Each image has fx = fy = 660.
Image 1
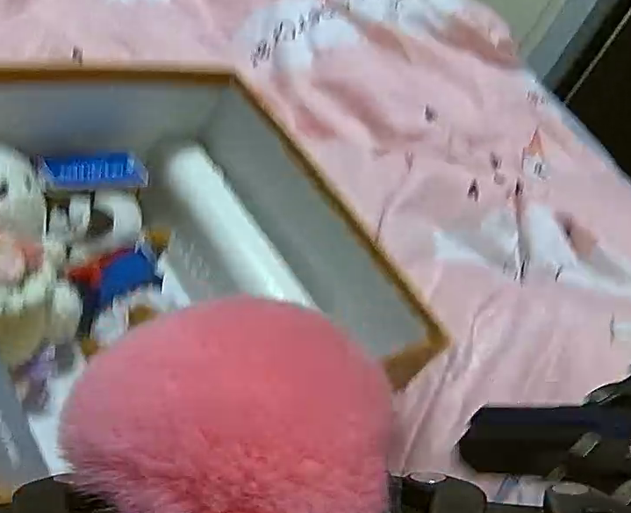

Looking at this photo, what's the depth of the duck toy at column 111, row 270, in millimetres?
332 millimeters
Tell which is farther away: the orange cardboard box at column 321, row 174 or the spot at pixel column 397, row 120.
The spot at pixel column 397, row 120
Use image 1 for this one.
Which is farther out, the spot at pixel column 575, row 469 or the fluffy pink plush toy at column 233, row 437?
The spot at pixel column 575, row 469
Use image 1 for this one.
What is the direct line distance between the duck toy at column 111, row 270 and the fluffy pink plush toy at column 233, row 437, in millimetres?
253 millimeters
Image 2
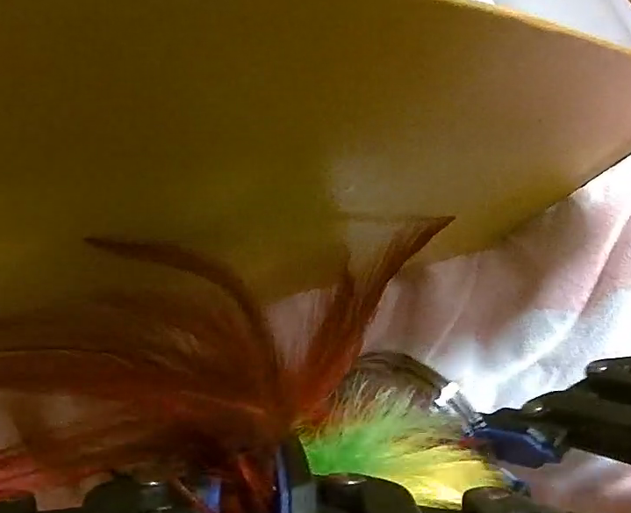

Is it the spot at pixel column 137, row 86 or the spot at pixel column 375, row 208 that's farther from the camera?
The spot at pixel column 375, row 208
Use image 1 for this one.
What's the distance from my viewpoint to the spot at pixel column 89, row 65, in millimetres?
324 millimeters
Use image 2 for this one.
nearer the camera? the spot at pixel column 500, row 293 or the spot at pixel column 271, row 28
The spot at pixel column 271, row 28
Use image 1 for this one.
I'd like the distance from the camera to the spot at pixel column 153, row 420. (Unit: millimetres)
100 millimeters
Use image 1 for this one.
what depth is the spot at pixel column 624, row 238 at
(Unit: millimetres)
558 millimeters
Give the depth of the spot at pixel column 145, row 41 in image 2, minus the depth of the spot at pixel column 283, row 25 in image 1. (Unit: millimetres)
-607 millimeters
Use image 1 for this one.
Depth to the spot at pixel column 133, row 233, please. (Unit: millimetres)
347 millimeters
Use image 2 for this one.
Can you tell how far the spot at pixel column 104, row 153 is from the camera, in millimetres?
82 millimeters
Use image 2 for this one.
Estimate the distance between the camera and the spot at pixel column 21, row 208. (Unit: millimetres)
84 millimeters
